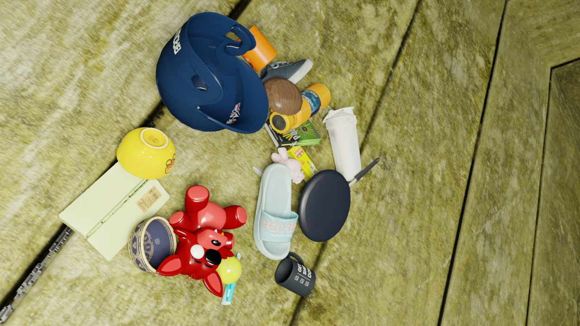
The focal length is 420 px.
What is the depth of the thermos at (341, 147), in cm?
124.7
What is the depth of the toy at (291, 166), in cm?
112.5
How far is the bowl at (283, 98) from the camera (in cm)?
105.8
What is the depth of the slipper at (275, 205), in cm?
103.3
